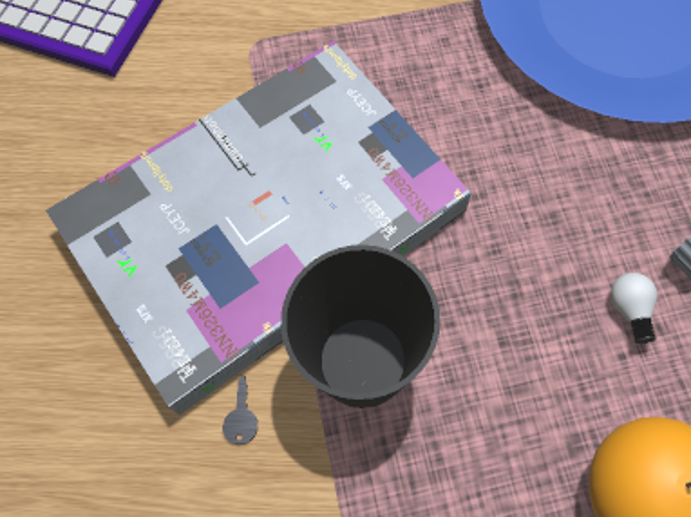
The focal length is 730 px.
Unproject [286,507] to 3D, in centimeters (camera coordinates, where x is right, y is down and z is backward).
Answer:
(-3.5, 14.9, -45.5)

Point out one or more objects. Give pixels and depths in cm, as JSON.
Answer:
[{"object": "plate", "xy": [635, 0], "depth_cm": 58.3}, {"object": "bulb", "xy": [635, 304], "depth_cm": 46.6}]

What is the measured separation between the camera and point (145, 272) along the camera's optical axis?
0.483 meters

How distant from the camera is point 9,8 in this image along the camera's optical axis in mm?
583

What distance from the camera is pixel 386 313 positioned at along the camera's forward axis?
0.473 meters

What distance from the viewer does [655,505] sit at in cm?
38.0

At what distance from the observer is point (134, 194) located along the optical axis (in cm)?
50.4

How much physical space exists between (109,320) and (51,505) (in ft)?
0.378

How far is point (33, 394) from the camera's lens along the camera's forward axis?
487 millimetres

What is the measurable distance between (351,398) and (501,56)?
1.066 ft

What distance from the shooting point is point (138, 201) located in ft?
1.648

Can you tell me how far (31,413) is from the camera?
0.482 metres

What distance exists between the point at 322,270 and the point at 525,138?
0.714 ft

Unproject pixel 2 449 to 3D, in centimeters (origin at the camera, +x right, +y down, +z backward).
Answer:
(-21.1, 11.7, -47.5)
